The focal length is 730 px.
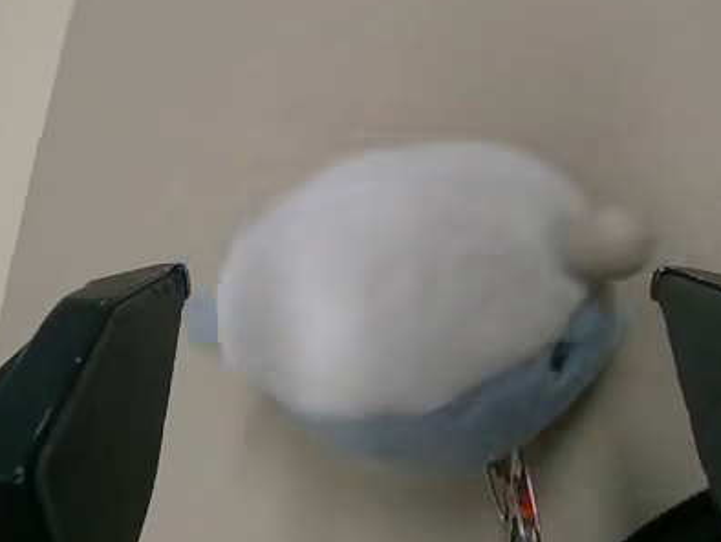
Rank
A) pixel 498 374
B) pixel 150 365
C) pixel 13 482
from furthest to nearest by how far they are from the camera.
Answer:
pixel 498 374
pixel 150 365
pixel 13 482

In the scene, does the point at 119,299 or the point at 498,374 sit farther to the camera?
the point at 498,374

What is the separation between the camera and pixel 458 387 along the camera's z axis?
0.404 ft

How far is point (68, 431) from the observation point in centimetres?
6.5

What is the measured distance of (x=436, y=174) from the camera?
141mm

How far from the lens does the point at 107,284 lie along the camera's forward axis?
89mm

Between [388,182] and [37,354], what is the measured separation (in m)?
0.086

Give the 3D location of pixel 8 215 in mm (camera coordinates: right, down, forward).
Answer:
(-233, -37, 473)

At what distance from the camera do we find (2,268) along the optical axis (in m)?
0.456

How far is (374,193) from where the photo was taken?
0.143 m

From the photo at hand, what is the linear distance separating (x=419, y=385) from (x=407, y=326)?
0.011m

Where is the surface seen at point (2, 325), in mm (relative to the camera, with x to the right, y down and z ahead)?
(-214, 32, 432)

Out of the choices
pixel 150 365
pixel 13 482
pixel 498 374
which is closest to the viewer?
pixel 13 482

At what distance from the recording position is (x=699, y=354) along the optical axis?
0.094 m

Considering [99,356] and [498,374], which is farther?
[498,374]

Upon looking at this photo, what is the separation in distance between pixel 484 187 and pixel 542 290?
0.079 feet

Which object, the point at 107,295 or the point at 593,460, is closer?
the point at 107,295

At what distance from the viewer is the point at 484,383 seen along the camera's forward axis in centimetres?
12.3

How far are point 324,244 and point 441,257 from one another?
0.97 inches

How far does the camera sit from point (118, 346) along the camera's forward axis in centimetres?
7.6

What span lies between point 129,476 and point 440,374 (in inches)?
2.33

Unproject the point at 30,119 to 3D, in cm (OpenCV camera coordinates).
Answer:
(-23.0, -10.5, 49.4)
